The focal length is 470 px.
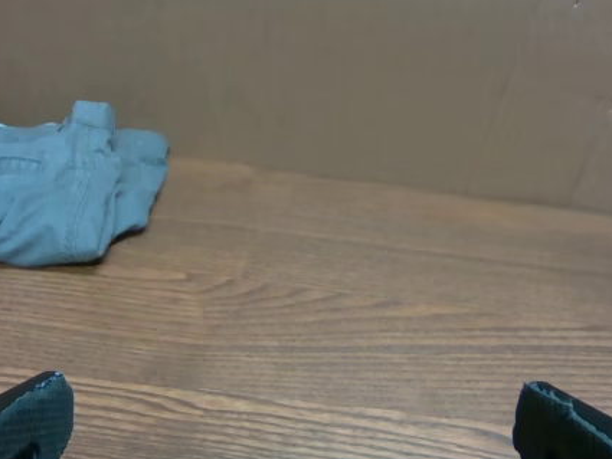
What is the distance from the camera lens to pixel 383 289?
0.420 metres

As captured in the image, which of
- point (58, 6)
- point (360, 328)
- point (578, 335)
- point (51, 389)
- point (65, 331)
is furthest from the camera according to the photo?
point (58, 6)

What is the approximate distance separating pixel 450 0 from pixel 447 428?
1.444 feet

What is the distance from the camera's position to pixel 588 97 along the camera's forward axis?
0.570m

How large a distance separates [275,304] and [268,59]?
1.022 ft

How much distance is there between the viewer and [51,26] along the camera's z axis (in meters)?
0.536

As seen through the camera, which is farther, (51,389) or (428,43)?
(428,43)

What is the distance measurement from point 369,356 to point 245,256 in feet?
0.502

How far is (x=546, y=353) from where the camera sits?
1.231ft

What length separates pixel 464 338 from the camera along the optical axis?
1.235ft

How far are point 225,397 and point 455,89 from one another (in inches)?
17.69

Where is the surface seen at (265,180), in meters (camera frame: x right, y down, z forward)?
(-0.051, -0.061, 0.586)

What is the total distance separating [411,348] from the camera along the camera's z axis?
35.7 cm

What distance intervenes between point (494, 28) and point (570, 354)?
0.360 m

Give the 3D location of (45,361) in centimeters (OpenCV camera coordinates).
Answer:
(-16.9, 8.6, 29.7)

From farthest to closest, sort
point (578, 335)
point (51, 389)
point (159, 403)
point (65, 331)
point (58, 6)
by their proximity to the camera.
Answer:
point (58, 6)
point (578, 335)
point (65, 331)
point (159, 403)
point (51, 389)

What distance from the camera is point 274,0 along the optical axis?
20.35 inches

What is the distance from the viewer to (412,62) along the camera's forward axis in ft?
1.803

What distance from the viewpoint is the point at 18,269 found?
37.3 centimetres

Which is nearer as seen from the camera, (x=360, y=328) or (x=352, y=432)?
(x=352, y=432)

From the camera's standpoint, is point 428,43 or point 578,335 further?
point 428,43

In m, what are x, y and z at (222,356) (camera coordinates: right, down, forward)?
(-0.058, 0.088, 0.324)

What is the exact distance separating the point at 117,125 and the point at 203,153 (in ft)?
0.378
